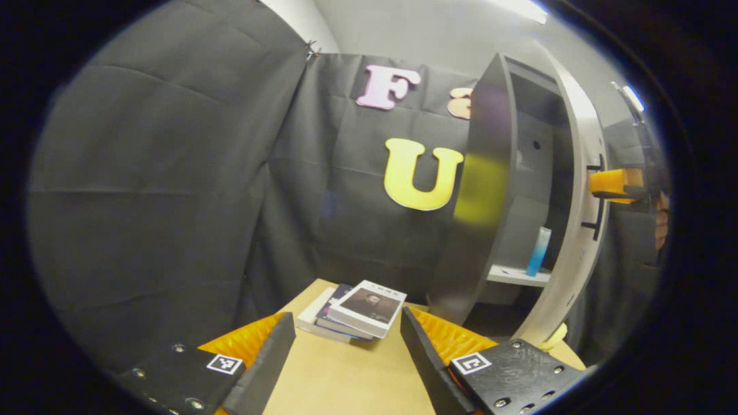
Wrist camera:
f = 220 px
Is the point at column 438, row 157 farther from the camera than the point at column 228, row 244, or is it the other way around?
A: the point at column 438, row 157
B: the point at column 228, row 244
A: the point at column 438, row 157
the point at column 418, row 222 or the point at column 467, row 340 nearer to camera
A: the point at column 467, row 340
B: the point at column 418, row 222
A: the point at column 467, row 340
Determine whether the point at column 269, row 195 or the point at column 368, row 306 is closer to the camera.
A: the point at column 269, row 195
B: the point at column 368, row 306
B: the point at column 368, row 306
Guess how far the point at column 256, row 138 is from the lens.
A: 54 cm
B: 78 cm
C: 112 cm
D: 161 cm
B: 78 cm
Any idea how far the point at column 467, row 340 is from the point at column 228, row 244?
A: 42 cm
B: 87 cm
B: 87 cm
